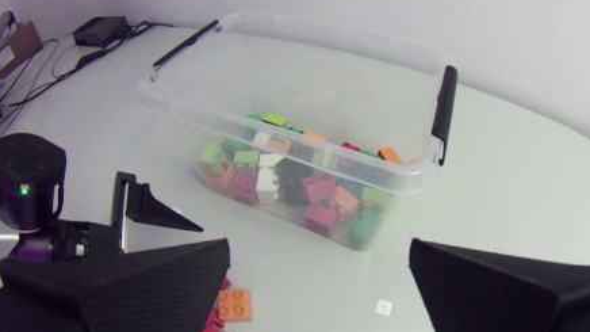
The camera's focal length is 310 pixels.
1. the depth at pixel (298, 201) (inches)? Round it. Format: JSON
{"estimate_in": 12}
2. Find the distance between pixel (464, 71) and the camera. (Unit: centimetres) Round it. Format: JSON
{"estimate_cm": 52}
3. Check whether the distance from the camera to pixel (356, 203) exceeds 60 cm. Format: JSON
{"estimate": false}
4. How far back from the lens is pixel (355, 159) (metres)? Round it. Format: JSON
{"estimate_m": 0.19}
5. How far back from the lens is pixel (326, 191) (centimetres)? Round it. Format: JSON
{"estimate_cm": 26}
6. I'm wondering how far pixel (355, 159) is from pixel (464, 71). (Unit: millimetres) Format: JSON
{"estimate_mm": 478}
